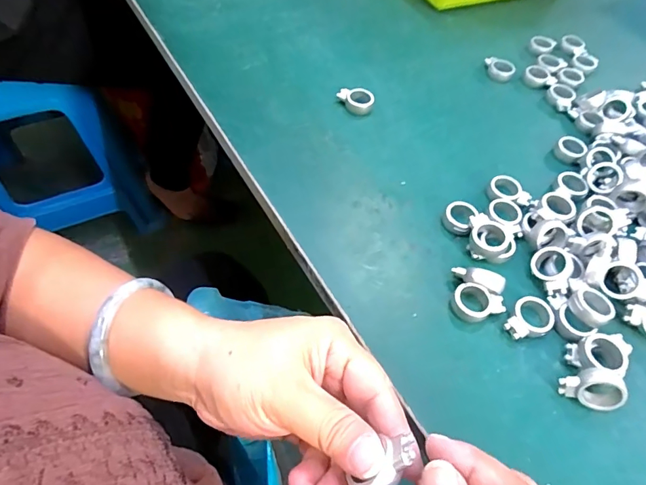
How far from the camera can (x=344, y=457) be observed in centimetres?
18.6

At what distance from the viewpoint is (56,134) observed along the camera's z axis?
1.188 meters

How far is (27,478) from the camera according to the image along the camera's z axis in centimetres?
15.7

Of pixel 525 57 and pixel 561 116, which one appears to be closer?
pixel 561 116

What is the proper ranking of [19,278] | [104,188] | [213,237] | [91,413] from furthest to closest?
[213,237] → [104,188] → [19,278] → [91,413]

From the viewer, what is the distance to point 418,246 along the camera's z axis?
32.6 centimetres

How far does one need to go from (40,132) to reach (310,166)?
1.145 m

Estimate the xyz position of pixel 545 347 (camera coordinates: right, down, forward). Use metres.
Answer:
(0.145, 0.069, 0.283)

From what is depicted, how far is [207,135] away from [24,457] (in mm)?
1107

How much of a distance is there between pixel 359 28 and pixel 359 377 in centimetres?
42.7

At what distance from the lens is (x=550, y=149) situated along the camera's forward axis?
39.6cm

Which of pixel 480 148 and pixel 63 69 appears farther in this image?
pixel 63 69

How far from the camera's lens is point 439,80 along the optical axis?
449mm

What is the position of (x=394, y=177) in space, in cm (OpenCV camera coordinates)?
(5.8, -5.3, 35.6)

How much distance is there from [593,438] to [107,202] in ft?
3.387

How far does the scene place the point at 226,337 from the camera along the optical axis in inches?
8.48

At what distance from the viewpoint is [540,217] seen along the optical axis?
32.6 centimetres

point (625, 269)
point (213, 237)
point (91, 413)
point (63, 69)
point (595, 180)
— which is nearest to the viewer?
point (91, 413)

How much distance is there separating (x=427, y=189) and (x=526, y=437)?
0.625 ft

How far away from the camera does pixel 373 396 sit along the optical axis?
0.204 metres

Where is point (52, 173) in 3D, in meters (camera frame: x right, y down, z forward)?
(-0.793, -0.202, 1.269)

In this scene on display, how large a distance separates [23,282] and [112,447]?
0.123 metres

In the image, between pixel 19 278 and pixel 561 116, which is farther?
pixel 561 116
